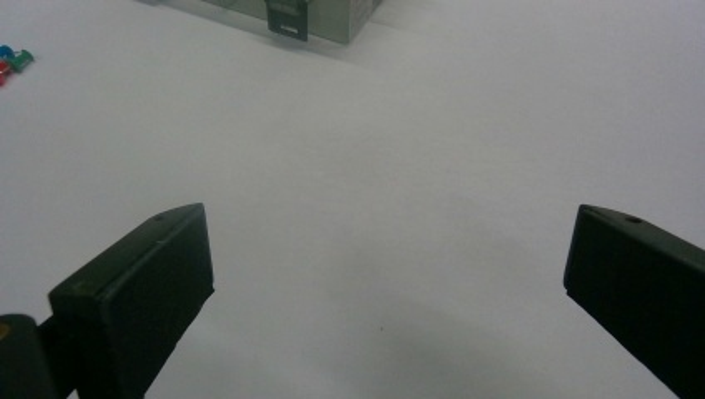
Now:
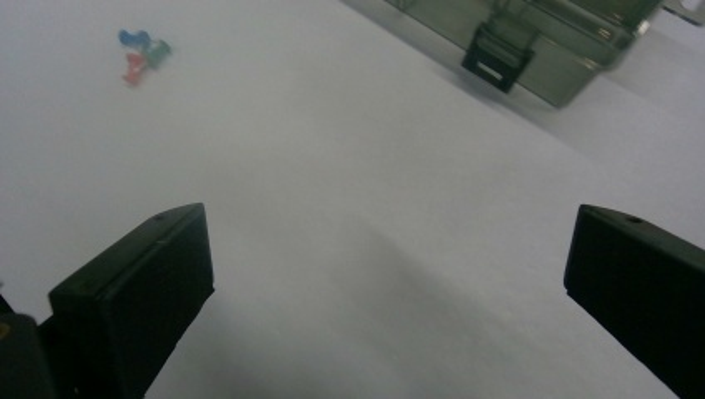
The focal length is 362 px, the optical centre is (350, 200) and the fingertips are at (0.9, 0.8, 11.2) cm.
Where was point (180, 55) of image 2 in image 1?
[44, 62]
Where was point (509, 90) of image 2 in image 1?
[307, 39]
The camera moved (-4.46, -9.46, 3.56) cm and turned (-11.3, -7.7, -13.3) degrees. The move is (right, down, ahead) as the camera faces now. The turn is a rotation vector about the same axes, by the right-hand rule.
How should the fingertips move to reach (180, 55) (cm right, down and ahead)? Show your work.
Match in image 1: (44, 62)
Lens distortion: small
Without the rotation = (44, 62) rotated by (11.3, 7.7, 13.3) degrees = (137, -74)
Shift in y = -74 - 55 = -129 px
Pixels from centre = -74 - 200 = -274 px
Depth = (focal length * move down - pixels from centre * move ahead) / shift = (362 * (-9.46) - (-274) * 3.56) / (-129) = (-3424.52 - (-975.44)) / (-129) = -2449.08 / (-129) = 19.0 cm
Right of the camera = (x - centre x) * depth / focal length = (180 - 350) * 19.0 / 362 = -8.9 cm
Down from the camera = (y - centre y) * depth / focal length = (55 - 200) * 19.0 / 362 = -7.6 cm
From the fingertips = (right, down, depth) - fingertips = (-8.9, -7.6, 19.0) - (0.9, 0.8, 11.2) = (-9.8, -8.4, 7.8) cm
Between the fingers? no
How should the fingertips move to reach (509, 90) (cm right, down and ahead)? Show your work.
Match in image 1: (307, 39)
Lens distortion: small
Without the rotation = (307, 39) rotated by (11.3, 7.7, 13.3) degrees = (405, -56)
Shift in y = -56 - 90 = -146 px
Pixels from centre = -56 - 200 = -256 px
Depth = (focal length * move down - pixels from centre * move ahead) / shift = (362 * (-9.46) - (-256) * 3.56) / (-146) = (-3424.52 - (-911.36)) / (-146) = -2513.16 / (-146) = 17.2 cm
Right of the camera = (x - centre x) * depth / focal length = (509 - 350) * 17.2 / 362 = 7.6 cm
Down from the camera = (y - centre y) * depth / focal length = (90 - 200) * 17.2 / 362 = -5.2 cm
From the fingertips = (right, down, depth) - fingertips = (7.6, -5.2, 17.2) - (0.9, 0.8, 11.2) = (6.7, -6.0, 6.0) cm
Between the fingers? no
